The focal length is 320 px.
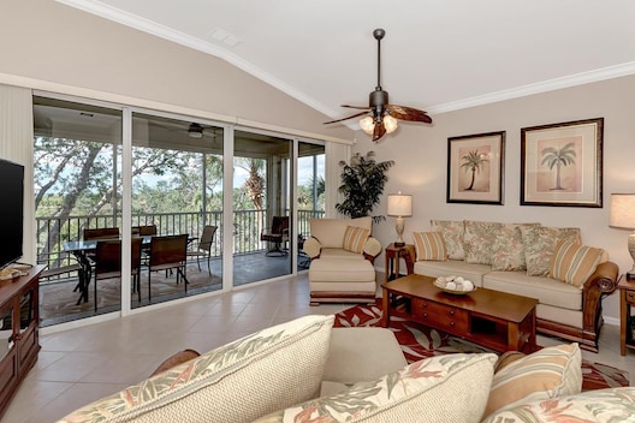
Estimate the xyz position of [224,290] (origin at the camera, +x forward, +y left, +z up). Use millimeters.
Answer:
(4281, 1225, -1024)

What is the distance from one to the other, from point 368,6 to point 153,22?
7.48 feet

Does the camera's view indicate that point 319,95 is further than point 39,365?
Yes

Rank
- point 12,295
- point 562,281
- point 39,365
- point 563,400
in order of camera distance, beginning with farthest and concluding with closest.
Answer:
1. point 562,281
2. point 39,365
3. point 12,295
4. point 563,400

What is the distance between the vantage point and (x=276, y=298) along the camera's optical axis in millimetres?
4056

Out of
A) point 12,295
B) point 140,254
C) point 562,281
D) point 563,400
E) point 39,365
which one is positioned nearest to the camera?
point 563,400

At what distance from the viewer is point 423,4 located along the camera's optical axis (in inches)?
108

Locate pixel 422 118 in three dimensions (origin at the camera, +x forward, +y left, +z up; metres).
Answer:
(2.90, -0.98, 0.87)

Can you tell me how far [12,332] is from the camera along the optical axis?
7.15 feet

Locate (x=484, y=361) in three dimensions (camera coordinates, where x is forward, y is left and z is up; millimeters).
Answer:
(731, -375, -335)

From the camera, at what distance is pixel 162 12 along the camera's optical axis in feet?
10.3

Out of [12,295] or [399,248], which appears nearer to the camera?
[12,295]

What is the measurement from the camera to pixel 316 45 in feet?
11.7

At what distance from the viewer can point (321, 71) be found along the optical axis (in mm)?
4114

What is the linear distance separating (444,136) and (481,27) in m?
1.75

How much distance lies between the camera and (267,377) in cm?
72

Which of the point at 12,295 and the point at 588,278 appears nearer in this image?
the point at 12,295

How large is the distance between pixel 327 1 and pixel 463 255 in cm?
323

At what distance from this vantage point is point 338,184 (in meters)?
5.53

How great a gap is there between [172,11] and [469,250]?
13.9ft

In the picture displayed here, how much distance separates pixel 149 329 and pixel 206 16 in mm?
3178

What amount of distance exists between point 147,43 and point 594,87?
483 cm

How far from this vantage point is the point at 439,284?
288 centimetres
